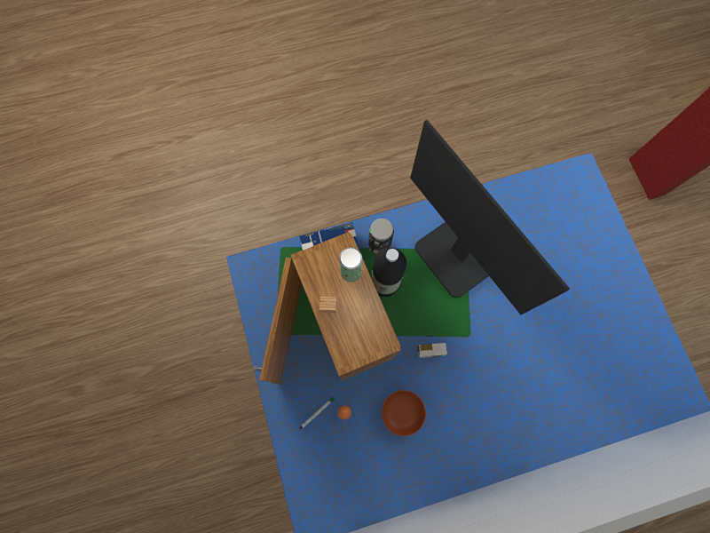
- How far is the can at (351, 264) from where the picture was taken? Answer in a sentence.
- As far as I can tell, the can at (351, 264) is 1.13 metres from the camera.
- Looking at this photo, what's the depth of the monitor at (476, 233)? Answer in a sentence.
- In camera coordinates, the monitor at (476, 233) has a depth of 1.30 metres.
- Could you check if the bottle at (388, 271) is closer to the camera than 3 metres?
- yes
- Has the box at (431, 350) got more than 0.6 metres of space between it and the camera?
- yes
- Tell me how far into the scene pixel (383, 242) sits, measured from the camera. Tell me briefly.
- Looking through the camera, pixel (383, 242) is about 1.44 metres away.
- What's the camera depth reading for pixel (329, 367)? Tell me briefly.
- The range from the camera to pixel (329, 367) is 1.48 metres.
